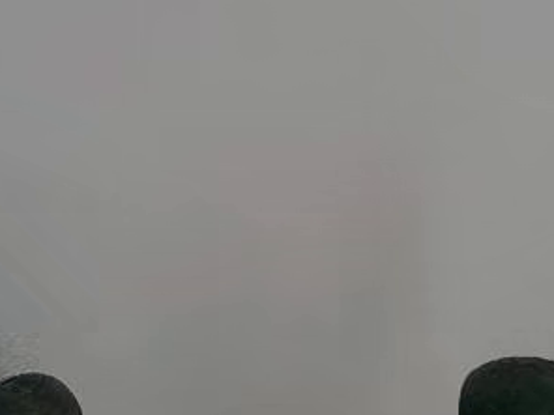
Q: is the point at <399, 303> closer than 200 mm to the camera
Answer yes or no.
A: No
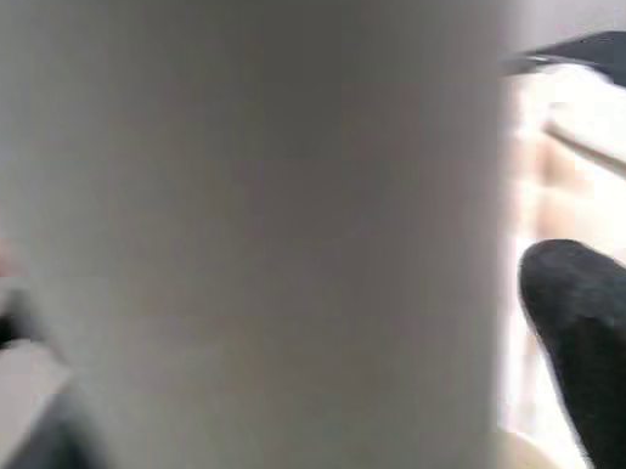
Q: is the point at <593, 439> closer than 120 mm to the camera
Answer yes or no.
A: Yes
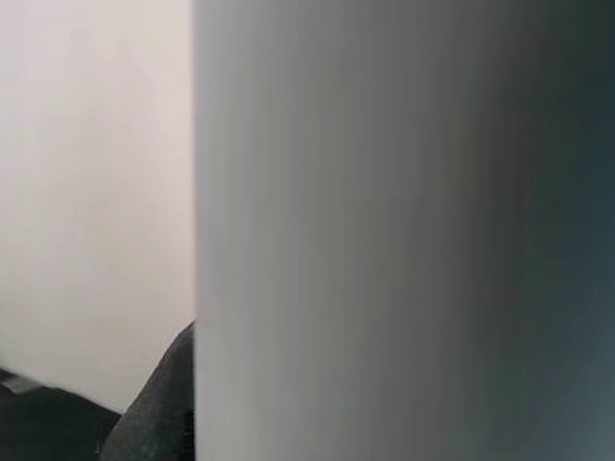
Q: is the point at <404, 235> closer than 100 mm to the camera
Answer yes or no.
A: Yes
